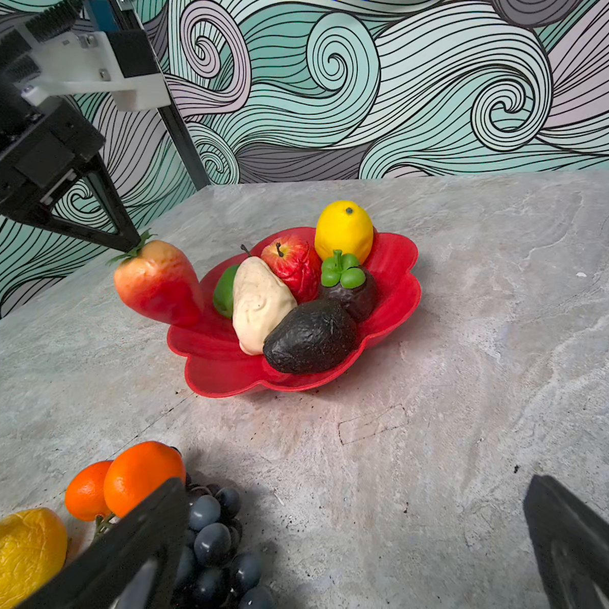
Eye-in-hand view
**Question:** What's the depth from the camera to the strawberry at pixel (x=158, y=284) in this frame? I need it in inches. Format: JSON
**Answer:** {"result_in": 10.8}

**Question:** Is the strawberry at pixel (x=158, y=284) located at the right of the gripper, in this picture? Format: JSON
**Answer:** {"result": false}

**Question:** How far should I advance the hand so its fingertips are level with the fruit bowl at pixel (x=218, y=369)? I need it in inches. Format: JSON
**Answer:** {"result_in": 7.4}

